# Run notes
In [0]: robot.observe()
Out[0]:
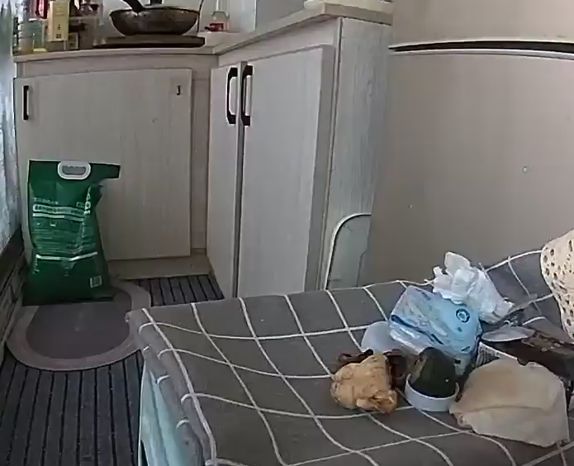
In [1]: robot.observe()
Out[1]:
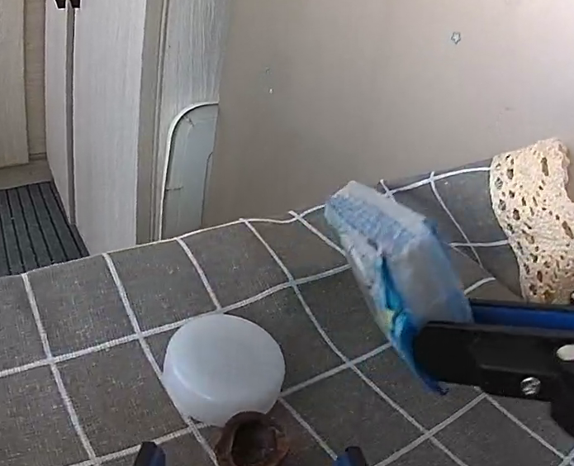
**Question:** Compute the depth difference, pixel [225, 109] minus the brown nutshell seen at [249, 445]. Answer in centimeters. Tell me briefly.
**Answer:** 37.6 cm, approximately.

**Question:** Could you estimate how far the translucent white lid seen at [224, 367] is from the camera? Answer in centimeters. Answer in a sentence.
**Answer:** It's 15.2 cm away.

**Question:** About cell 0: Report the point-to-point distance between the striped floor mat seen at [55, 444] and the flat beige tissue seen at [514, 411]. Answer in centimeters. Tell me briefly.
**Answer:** Somewhere around 82.4 cm.

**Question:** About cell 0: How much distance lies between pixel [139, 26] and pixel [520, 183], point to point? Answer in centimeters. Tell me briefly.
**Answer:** About 144.8 cm, straight-line.

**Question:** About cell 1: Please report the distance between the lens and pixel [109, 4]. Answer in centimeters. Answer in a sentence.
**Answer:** That's 60.2 cm.

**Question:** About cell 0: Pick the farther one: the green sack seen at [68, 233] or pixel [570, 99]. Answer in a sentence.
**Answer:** It's the green sack seen at [68, 233].

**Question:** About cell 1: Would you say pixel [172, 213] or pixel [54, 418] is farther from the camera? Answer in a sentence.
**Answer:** Pixel [172, 213], it's more distant.

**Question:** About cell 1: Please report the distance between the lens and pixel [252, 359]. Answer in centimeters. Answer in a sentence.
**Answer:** It's 15.8 cm away.

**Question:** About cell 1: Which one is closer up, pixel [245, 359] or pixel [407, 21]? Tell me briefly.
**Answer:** Pixel [245, 359], it seems.

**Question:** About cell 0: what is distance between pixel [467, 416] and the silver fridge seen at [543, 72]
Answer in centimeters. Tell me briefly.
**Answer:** 30.9 cm

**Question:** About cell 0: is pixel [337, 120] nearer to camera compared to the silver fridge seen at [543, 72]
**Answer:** No

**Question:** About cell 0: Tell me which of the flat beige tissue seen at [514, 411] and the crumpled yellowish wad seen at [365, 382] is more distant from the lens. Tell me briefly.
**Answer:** Probably the crumpled yellowish wad.

